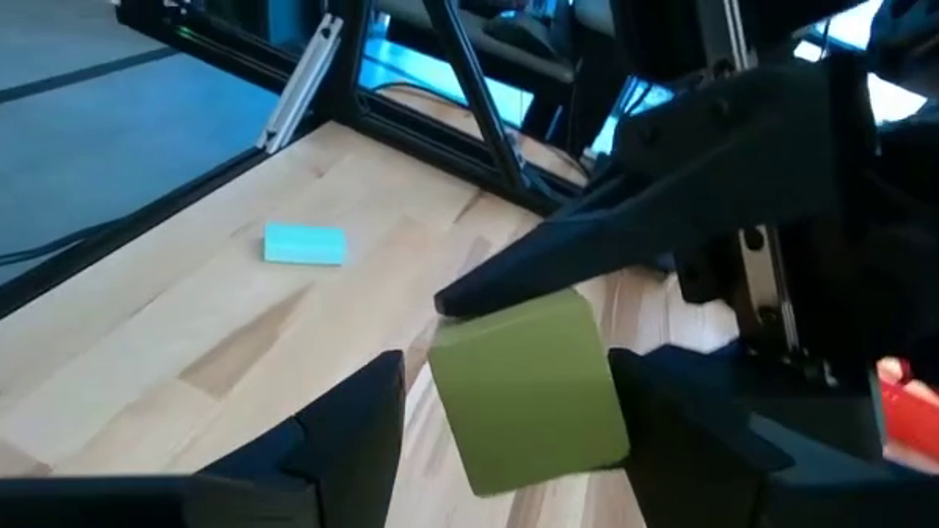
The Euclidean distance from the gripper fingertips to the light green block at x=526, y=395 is 1.4cm.
